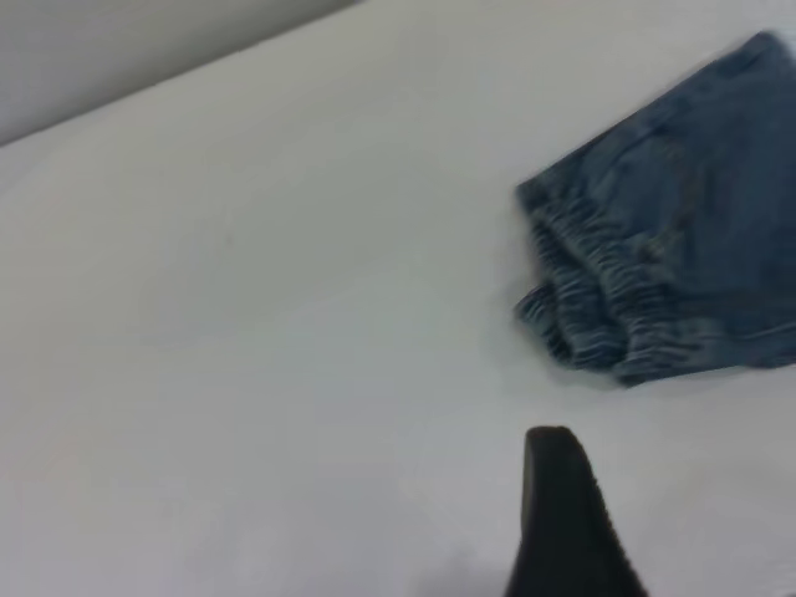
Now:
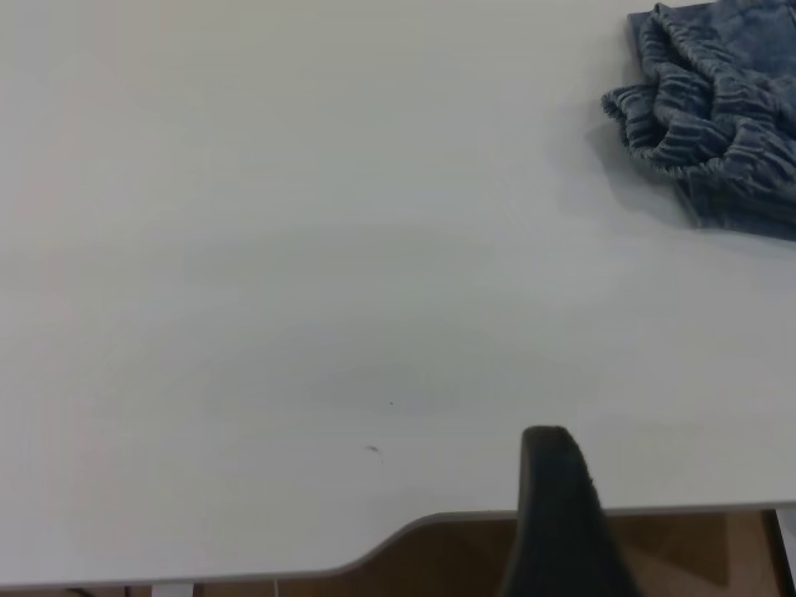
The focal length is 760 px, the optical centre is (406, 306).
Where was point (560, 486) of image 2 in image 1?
on the gripper
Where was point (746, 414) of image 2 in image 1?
out of view
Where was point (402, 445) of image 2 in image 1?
out of view
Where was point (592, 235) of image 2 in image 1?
hidden
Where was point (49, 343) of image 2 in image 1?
out of view
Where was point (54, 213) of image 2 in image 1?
out of view
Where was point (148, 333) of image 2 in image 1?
out of view
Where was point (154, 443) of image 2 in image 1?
out of view
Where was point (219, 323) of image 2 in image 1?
out of view
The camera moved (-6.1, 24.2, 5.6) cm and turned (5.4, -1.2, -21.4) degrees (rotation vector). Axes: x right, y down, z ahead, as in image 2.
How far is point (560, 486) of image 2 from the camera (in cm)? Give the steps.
In image 1: it moves with the camera, so can't triangulate
Estimated depth ≈ 10.4 cm
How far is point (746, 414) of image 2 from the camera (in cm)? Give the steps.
In image 1: out of view, so can't triangulate
Estimated depth ≈ 39.7 cm
